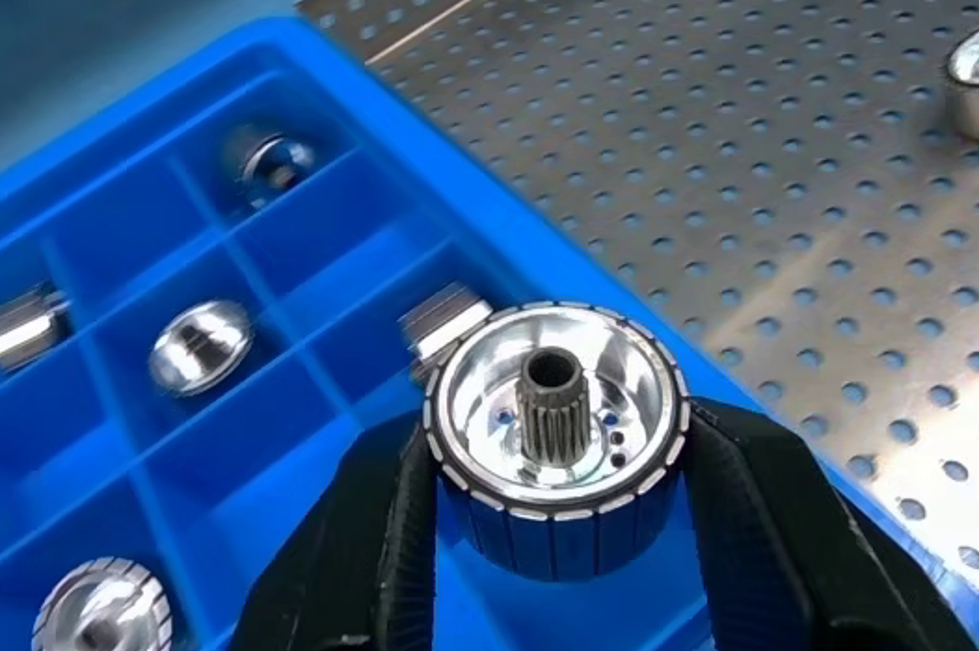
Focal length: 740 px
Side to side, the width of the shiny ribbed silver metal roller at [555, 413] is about 34 millimeters.
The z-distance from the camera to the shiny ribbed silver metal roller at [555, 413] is 94 millimeters.
